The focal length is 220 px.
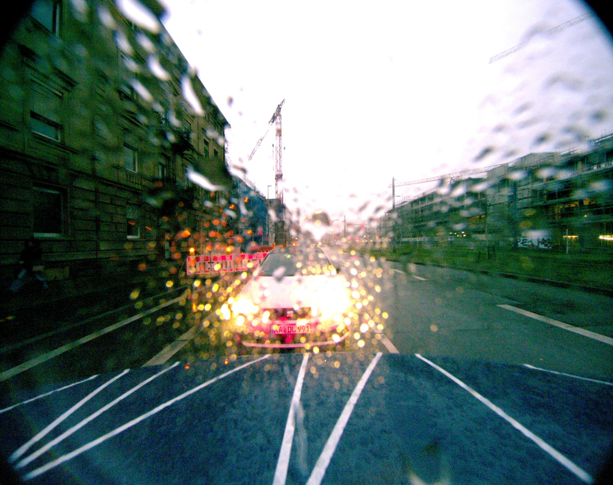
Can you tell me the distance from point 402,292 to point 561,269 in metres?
11.3

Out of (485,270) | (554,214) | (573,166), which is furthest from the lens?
(554,214)

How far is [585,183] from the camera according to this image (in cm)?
3538

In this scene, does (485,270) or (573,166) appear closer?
(485,270)

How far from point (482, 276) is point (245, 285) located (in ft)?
34.6

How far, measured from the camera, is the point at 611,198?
35.8 m

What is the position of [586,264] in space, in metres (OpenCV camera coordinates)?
(17.23, 1.21, 13.32)

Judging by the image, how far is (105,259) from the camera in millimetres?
9783

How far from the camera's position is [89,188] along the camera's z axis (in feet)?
30.3

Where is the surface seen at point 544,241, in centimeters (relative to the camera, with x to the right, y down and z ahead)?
(4248, -68, 3870)

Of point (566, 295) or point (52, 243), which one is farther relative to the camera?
point (52, 243)

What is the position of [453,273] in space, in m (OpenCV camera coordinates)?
(6.51, 1.29, 9.64)

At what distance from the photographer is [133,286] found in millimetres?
8233

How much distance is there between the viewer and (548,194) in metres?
45.0

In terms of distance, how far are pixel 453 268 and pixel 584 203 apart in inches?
2150

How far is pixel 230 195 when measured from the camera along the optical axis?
25.8 metres

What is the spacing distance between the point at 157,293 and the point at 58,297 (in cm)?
249

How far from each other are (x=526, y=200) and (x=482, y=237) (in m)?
10.7

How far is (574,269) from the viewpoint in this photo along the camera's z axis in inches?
441

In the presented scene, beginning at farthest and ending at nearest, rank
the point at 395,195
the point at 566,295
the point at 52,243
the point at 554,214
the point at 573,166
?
the point at 554,214, the point at 573,166, the point at 395,195, the point at 52,243, the point at 566,295

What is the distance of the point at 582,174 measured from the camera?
35.6 metres

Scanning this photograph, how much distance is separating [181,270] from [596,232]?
202 ft

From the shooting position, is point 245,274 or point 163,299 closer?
point 163,299
